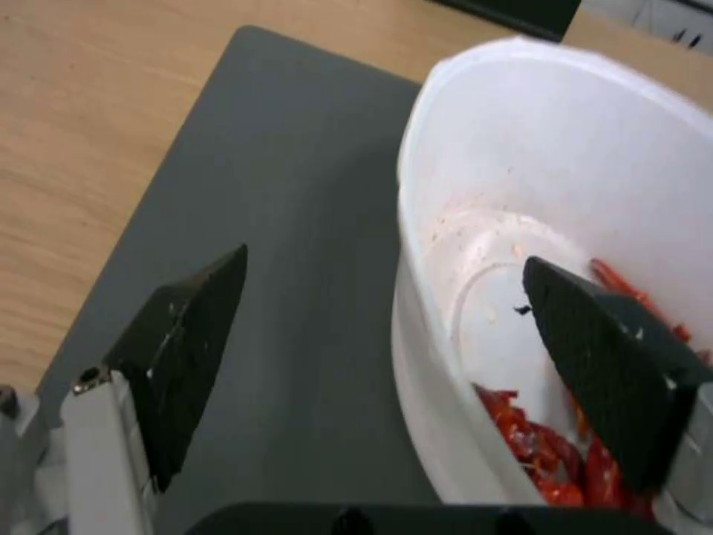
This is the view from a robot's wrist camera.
[request] The bowl seen at (x=565, y=149) is it farther from camera than the surface at (x=105, y=294)? Reply YES or NO.
[reply] YES.
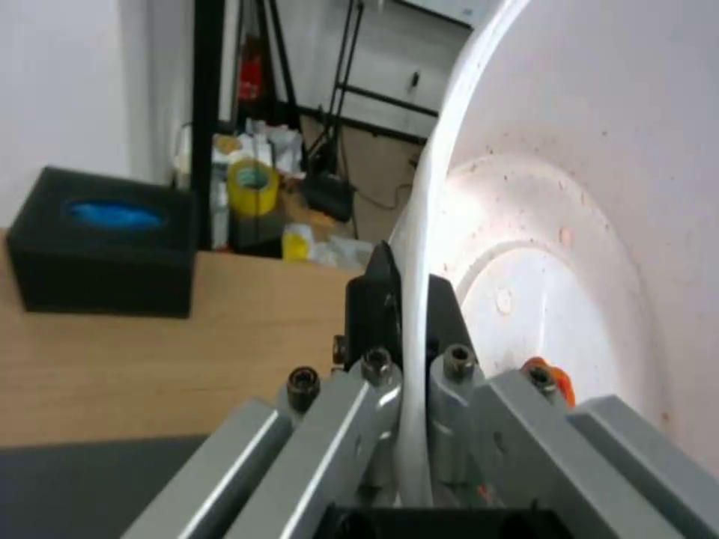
[request] The bowl seen at (x=570, y=224) is it farther from camera than the surface at (x=55, y=174)? Reply YES or NO.
[reply] NO.
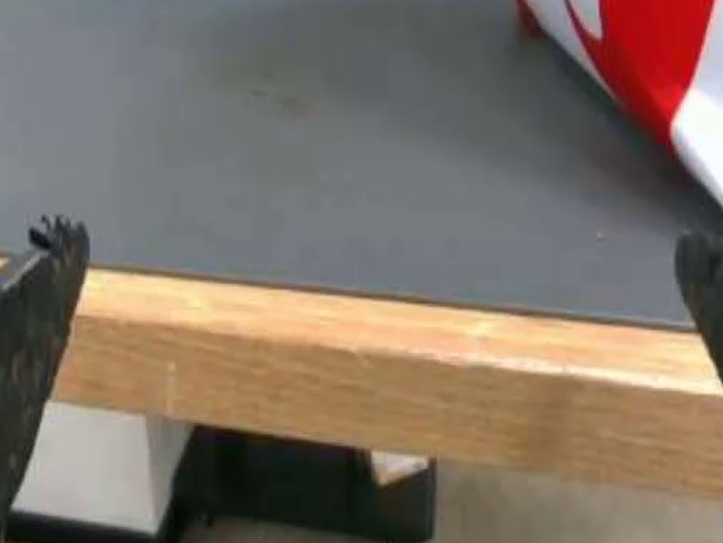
[request] The surface at (x=447, y=510) is it farther from camera than the surface at (x=476, y=3)? Reply YES or NO.
[reply] YES.
